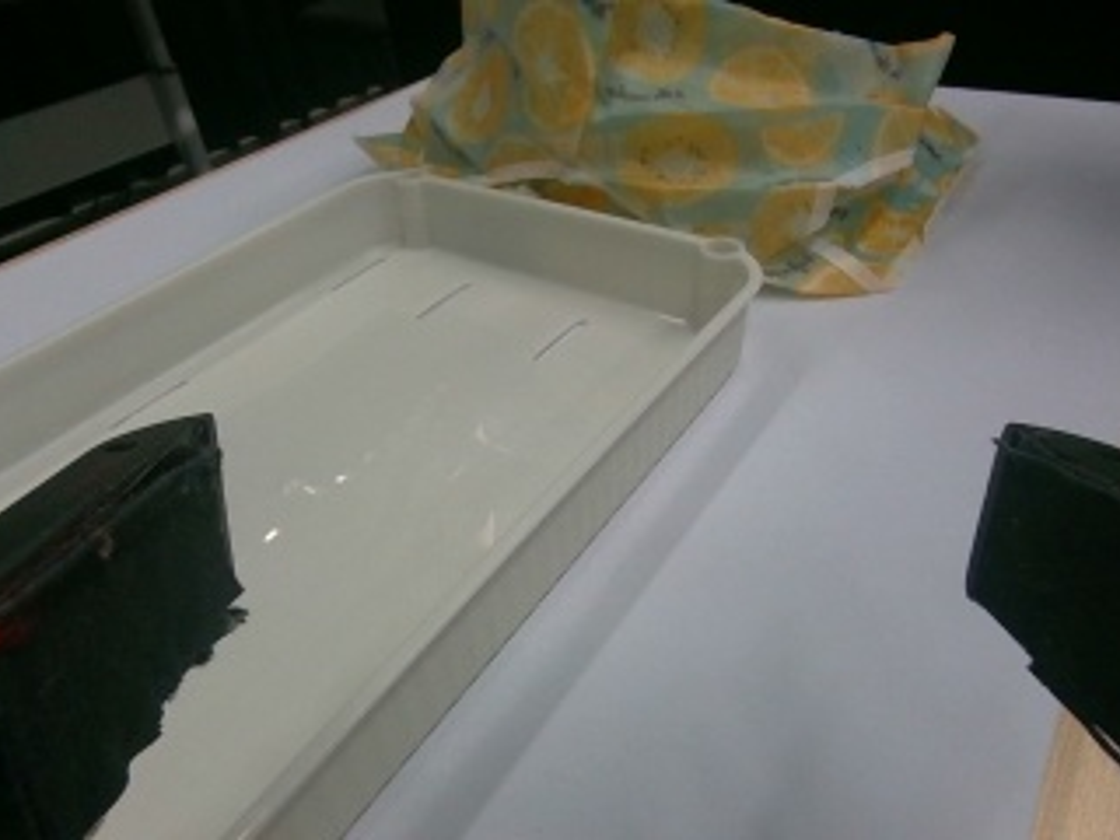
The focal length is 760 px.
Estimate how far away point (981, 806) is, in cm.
16.6
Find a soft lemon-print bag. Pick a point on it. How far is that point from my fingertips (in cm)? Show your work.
Where the fingertips would meet: at (593, 470), depth ≈ 11.4 cm
Soft lemon-print bag: at (691, 113), depth ≈ 30.4 cm
Forward = object depth − fingertip depth = 30.4 − 11.4 = 19.0 cm
Right of the fingertips ≈ 5.6 cm
Down from the fingertips ≈ -13.1 cm
Straight-line distance = √(forward² + right² + down²) = √(19.0² + 5.6² + (-13.1)²) = 23.7 cm
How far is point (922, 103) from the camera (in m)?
0.327
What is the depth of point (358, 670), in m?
0.204
